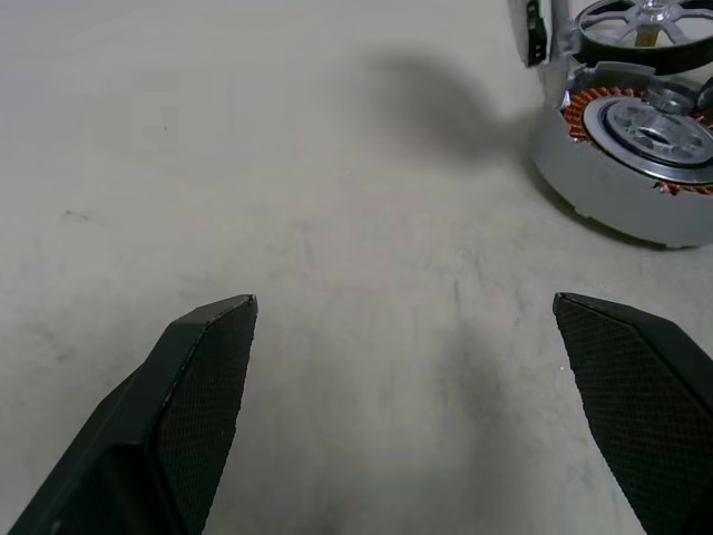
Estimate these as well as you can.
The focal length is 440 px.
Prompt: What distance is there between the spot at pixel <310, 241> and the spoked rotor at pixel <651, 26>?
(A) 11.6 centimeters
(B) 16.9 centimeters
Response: B

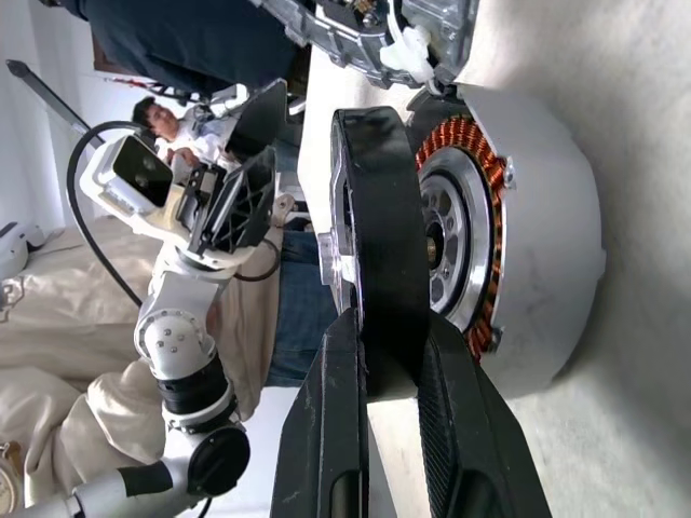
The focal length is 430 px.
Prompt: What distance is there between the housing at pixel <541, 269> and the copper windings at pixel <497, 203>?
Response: 1.9 centimeters

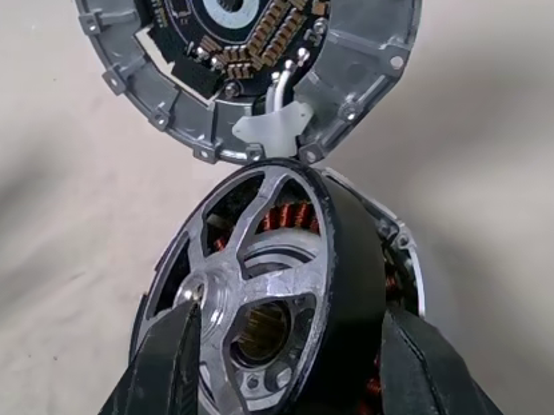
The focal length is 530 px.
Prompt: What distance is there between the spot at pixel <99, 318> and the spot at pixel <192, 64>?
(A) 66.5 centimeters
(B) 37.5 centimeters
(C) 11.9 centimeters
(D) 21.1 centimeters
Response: C

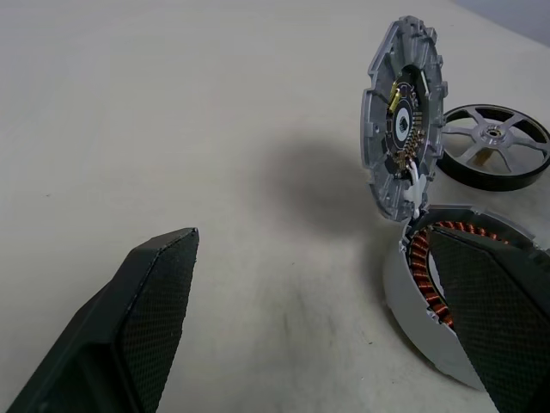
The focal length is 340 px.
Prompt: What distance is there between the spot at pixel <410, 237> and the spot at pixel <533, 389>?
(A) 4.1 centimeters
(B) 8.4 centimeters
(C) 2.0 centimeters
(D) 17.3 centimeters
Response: B

